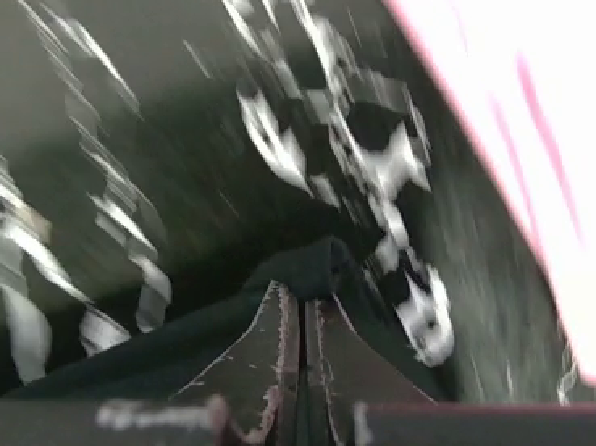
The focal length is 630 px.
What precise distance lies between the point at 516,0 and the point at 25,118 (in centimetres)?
15.2

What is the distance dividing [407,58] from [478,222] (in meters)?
0.06

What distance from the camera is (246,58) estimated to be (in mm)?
194

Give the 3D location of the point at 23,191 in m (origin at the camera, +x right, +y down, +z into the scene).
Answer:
(-0.089, -0.010, 0.206)

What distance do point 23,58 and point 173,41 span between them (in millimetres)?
49

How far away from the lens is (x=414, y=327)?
20.2 cm

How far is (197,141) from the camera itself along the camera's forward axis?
0.20m

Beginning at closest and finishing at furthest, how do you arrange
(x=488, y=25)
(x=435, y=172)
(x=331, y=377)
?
(x=331, y=377)
(x=488, y=25)
(x=435, y=172)

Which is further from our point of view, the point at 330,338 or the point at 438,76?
the point at 438,76

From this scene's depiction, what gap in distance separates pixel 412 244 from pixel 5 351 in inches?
5.52

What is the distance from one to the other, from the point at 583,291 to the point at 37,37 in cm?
18.3

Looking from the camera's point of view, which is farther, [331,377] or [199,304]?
[199,304]

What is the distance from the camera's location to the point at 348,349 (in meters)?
0.10

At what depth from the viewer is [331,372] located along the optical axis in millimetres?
92

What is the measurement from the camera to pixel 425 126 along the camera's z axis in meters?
0.19

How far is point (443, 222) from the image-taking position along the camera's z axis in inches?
7.73

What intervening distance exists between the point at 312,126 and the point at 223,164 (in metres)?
0.03

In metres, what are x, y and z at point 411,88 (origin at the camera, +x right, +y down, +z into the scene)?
(0.034, -0.041, 0.191)

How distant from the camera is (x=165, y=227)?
8.01 inches

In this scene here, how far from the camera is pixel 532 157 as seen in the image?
0.18 meters

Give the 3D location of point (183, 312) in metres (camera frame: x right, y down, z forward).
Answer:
(-0.037, 0.029, 0.207)

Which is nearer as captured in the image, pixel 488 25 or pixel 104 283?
pixel 488 25

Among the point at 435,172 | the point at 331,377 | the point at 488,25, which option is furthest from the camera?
the point at 435,172
